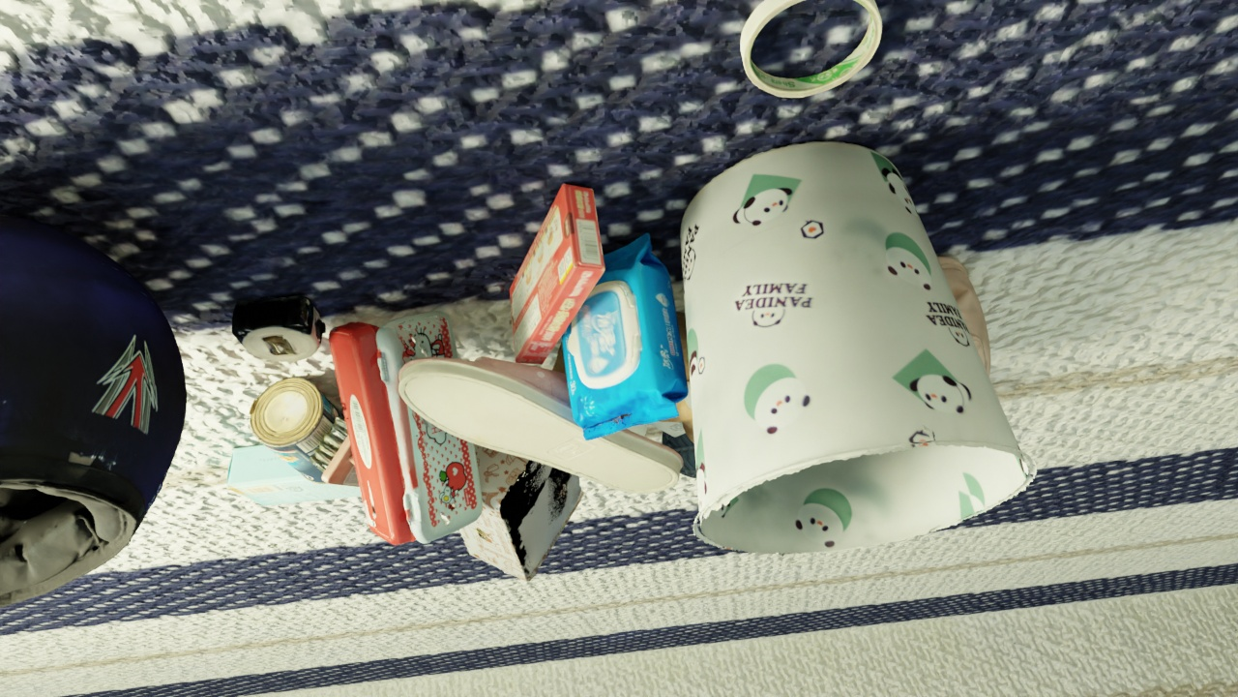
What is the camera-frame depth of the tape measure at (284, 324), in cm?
76.9
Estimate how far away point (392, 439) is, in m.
0.757
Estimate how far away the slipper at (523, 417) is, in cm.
77.6
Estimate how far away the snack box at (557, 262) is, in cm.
70.4
